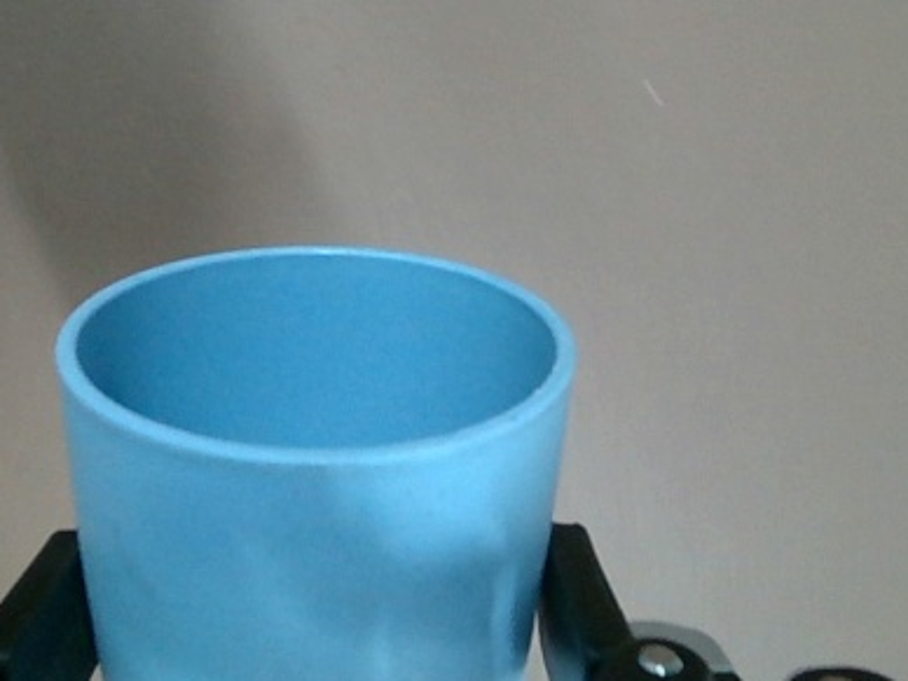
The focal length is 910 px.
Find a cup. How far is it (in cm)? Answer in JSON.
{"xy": [391, 551], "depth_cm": 11.4}
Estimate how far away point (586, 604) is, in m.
0.125
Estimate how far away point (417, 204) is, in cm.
32.6
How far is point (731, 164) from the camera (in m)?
0.334
